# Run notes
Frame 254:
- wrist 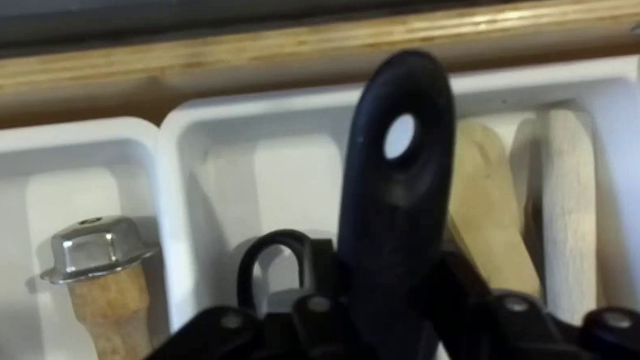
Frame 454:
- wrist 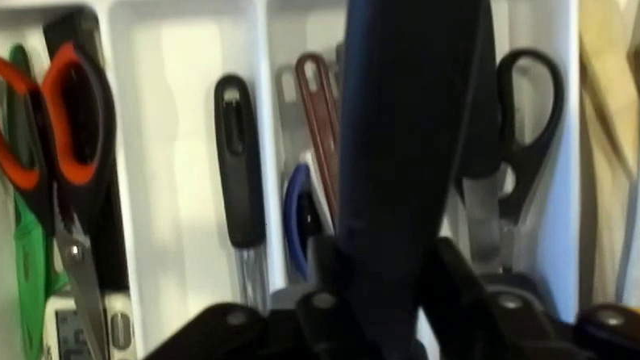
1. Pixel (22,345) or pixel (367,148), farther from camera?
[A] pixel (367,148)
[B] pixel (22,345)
B
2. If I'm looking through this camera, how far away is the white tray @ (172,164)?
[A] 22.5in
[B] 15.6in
B
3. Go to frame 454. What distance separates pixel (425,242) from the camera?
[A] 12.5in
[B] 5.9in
B
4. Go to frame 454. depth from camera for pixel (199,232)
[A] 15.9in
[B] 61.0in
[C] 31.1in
A
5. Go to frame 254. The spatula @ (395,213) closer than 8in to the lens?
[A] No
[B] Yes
B
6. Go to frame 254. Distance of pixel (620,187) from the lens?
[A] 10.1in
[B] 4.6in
A
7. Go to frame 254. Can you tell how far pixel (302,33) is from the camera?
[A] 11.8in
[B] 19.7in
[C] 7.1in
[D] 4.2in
C
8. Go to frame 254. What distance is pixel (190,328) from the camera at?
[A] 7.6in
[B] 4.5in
B
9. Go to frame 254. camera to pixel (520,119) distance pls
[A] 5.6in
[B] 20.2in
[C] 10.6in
C
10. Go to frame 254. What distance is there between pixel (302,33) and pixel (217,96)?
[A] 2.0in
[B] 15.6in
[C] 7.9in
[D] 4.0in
A
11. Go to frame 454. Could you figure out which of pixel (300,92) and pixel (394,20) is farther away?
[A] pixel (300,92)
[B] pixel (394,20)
A
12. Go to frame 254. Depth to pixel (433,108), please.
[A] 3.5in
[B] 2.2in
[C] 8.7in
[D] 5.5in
D
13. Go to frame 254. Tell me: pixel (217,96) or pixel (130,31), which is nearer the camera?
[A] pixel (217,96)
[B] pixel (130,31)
B
